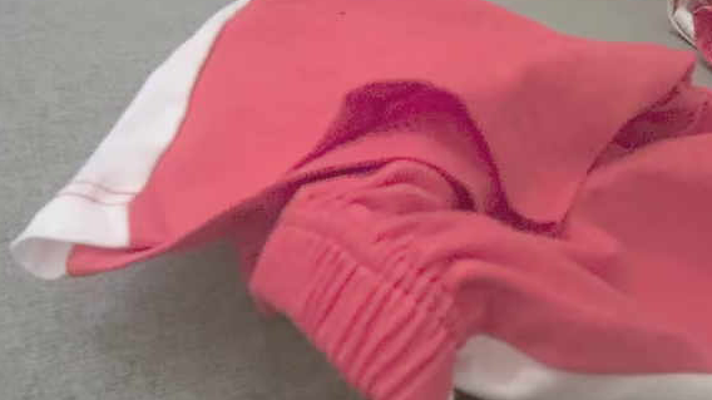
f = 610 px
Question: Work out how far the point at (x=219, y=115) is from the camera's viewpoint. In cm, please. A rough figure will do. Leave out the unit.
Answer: 16

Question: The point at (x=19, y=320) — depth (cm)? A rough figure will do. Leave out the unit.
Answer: 15

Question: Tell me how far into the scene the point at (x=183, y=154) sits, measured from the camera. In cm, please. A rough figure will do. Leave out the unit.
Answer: 15

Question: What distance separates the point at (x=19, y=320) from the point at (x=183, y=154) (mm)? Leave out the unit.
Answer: 56

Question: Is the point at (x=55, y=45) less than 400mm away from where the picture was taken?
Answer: Yes.

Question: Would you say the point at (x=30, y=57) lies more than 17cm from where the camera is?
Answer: Yes.

